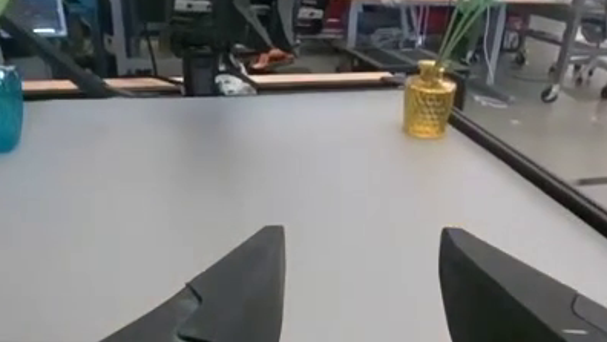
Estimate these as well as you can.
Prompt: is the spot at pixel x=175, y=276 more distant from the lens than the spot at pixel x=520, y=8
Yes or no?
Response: No.

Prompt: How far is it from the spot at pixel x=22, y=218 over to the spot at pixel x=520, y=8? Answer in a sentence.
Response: The spot at pixel x=22, y=218 and the spot at pixel x=520, y=8 are 375.8 centimetres apart.

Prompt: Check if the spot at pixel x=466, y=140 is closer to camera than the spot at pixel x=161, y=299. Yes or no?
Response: No.

